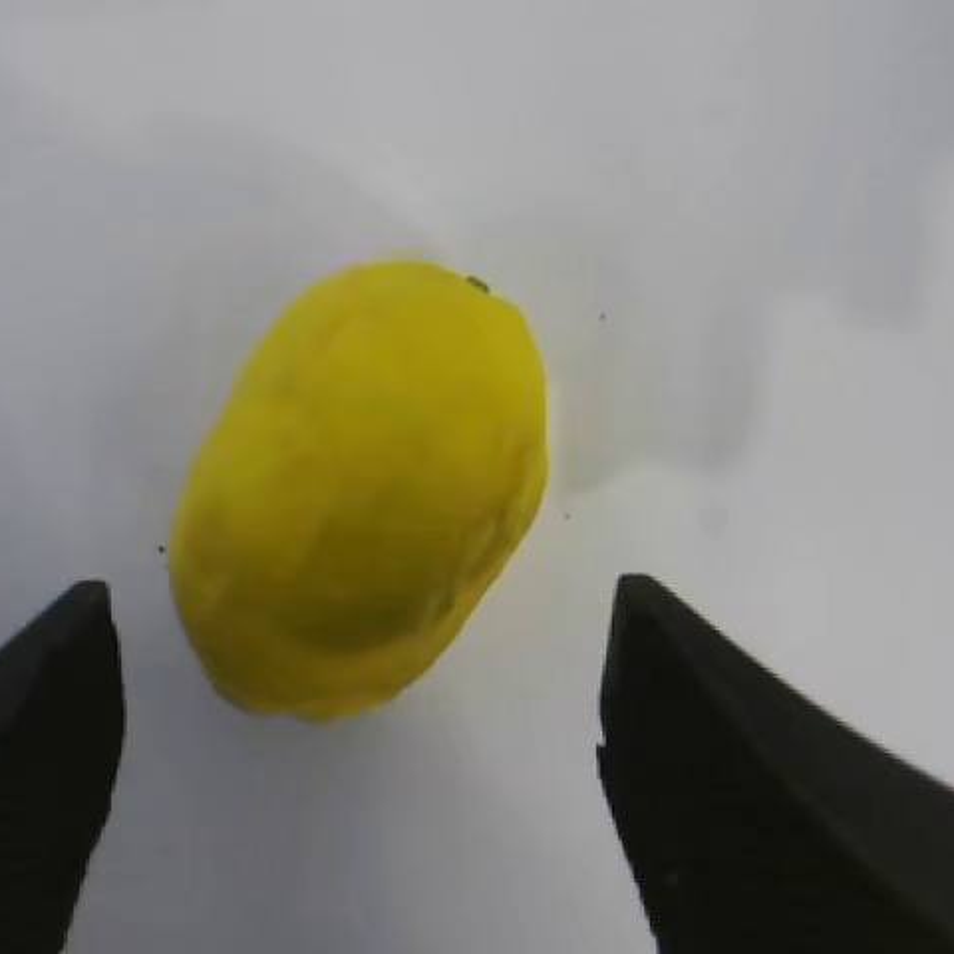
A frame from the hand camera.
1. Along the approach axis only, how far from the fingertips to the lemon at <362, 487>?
1.0 cm
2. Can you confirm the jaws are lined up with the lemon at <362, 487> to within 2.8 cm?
Yes
